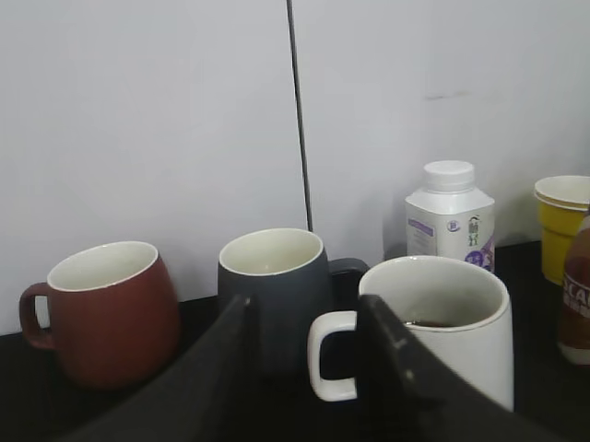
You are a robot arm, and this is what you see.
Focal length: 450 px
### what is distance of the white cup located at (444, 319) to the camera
around 266 mm

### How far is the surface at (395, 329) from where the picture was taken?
around 95 mm

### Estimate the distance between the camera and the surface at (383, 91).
around 422 mm

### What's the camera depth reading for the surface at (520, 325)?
around 356 mm

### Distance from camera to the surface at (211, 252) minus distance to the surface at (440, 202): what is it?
around 76 mm

